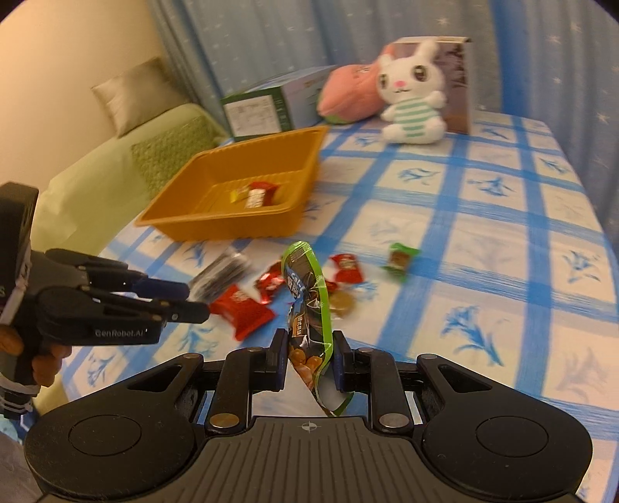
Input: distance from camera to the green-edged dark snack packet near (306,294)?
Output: Around 5.9 inches
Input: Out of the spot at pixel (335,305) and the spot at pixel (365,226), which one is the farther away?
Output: The spot at pixel (365,226)
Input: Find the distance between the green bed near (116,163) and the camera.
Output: Around 43.6 inches
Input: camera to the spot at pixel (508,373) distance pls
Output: Around 6.8 inches
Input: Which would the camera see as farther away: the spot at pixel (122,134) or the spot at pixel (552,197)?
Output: The spot at pixel (122,134)
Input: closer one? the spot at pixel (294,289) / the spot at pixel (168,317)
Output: The spot at pixel (294,289)
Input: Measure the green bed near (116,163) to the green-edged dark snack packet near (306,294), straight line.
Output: Around 56.3 inches
